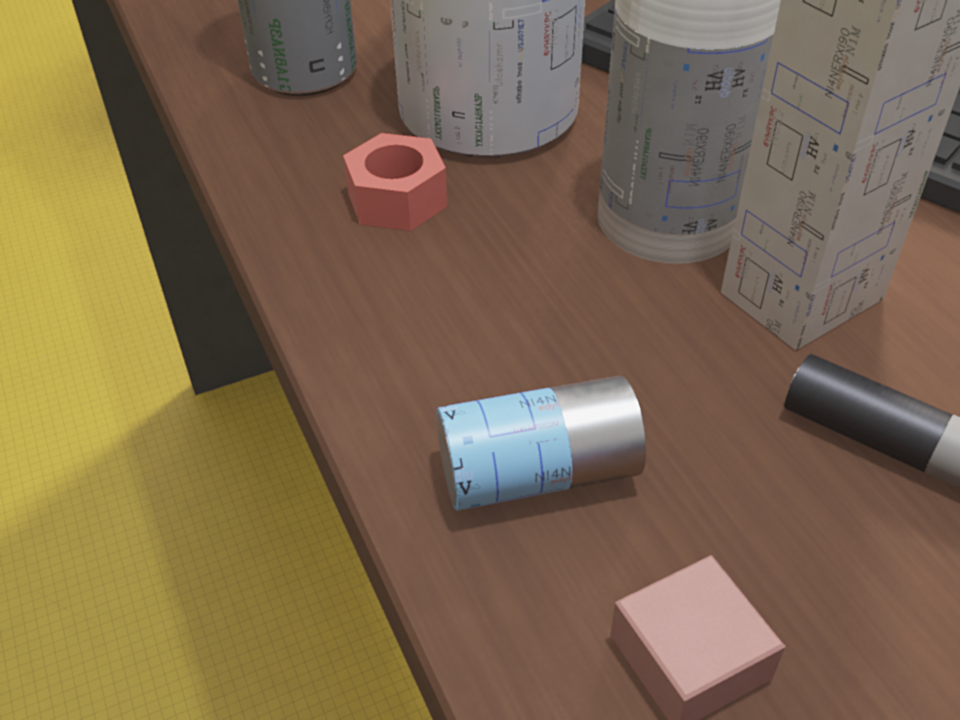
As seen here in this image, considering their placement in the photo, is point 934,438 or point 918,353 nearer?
point 934,438

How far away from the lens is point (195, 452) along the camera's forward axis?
118.5 cm

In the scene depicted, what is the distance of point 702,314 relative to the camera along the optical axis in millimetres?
399

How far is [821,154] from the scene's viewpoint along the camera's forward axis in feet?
1.090

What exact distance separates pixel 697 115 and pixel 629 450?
0.421 feet

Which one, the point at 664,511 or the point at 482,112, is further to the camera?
the point at 482,112

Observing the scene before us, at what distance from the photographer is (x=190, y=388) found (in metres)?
1.255

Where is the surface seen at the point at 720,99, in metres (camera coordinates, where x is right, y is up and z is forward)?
(0.085, 0.092, 0.366)

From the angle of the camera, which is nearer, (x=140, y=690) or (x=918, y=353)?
(x=918, y=353)

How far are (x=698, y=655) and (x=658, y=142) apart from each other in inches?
7.49

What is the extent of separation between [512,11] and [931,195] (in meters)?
0.193

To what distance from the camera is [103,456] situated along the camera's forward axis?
118.3cm

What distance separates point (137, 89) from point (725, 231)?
2.351ft

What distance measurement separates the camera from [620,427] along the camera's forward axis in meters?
0.321

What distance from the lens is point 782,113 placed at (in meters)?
0.339

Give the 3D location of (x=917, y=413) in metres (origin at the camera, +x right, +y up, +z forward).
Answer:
(0.141, -0.017, 0.335)

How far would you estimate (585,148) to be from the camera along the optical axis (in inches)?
18.77
